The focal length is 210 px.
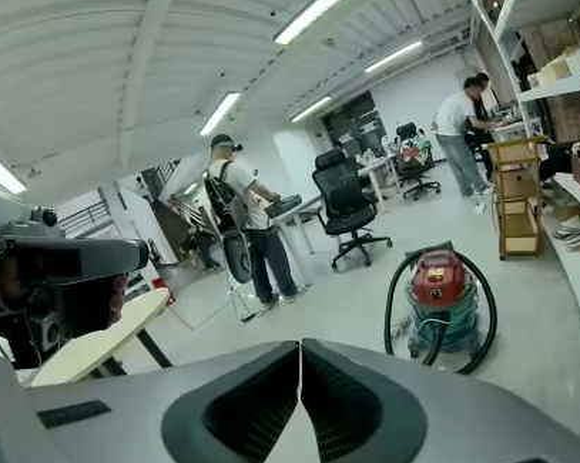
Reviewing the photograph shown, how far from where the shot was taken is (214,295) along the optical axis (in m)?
3.10

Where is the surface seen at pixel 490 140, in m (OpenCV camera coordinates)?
(2.744, -1.271, 2.164)

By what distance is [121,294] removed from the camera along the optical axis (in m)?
0.18

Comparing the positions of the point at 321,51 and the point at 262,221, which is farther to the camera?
the point at 321,51

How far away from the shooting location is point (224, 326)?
2091mm

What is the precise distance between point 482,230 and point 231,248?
2.27 meters

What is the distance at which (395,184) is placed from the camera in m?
3.97

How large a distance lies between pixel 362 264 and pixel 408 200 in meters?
1.97

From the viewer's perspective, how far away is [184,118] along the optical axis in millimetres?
3470

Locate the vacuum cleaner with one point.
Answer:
[439, 291]

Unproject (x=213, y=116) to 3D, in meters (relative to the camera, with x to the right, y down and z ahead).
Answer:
(-1.216, -1.809, 3.079)

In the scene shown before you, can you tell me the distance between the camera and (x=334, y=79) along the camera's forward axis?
14.171 feet

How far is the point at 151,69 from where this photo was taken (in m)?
1.93

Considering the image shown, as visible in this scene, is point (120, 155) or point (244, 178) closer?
point (244, 178)

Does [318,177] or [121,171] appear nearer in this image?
[318,177]

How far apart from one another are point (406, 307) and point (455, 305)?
0.59m

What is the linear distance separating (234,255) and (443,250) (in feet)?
5.08

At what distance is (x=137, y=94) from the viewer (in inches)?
75.98
